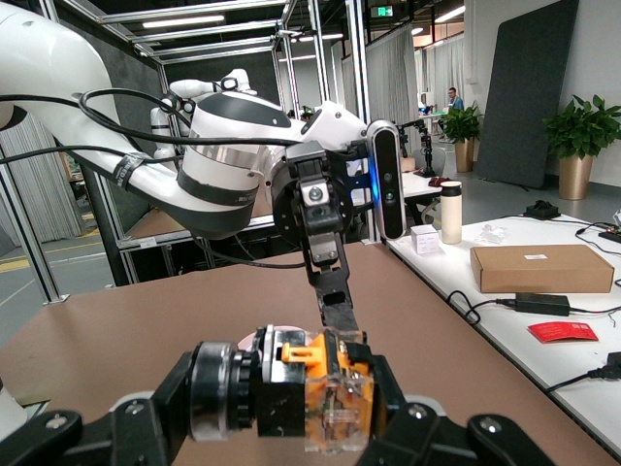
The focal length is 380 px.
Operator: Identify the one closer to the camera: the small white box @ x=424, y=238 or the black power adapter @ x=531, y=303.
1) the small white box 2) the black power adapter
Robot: 2
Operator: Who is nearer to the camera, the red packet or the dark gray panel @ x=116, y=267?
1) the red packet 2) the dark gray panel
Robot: 1
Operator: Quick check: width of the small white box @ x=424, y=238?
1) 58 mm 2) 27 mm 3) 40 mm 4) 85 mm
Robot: 4
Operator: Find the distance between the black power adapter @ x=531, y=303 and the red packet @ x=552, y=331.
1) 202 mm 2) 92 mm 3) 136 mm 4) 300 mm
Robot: 2
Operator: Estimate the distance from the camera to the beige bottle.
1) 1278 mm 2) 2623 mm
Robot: 1
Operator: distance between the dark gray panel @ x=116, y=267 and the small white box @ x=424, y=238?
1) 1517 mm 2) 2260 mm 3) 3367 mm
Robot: 1
